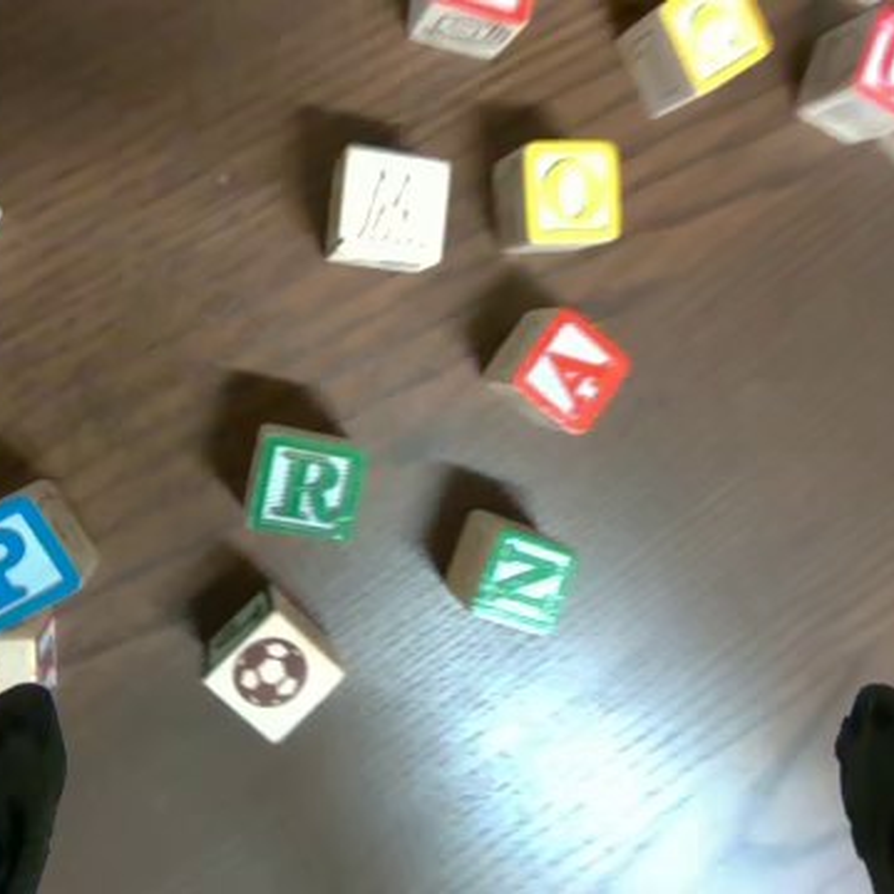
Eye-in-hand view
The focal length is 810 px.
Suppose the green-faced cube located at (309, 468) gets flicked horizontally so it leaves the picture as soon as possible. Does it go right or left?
Left.
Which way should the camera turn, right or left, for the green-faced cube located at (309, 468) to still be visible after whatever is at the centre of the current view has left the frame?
Left.
